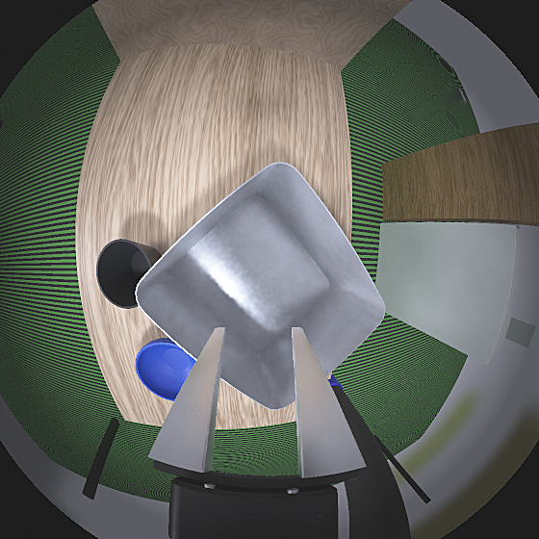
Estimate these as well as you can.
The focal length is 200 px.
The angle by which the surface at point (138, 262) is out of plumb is 89 deg.
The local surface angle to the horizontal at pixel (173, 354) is 0 deg.
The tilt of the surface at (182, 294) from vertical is 0 deg.
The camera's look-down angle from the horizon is 75 deg.
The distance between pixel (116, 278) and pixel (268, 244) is 25 cm.
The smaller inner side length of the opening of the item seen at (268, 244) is 19 cm.
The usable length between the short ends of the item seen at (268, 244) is 22 cm.
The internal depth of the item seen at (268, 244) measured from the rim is 15 cm.
